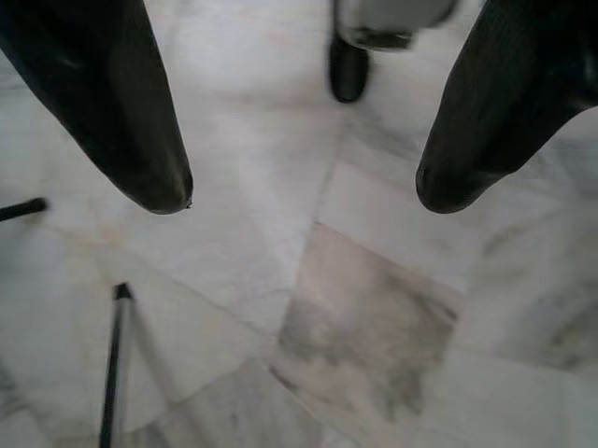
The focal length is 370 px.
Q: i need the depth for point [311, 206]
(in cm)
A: 65.0 centimeters
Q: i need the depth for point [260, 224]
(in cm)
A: 65.3 centimeters
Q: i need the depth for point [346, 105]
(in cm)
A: 62.9 centimeters
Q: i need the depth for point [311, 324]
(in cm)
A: 67.5 centimeters
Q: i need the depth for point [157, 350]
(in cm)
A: 68.4 centimeters
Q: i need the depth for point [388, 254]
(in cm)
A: 66.2 centimeters
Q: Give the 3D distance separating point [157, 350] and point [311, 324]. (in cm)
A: 29.0 centimeters
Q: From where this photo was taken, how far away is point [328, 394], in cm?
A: 69.1 centimeters
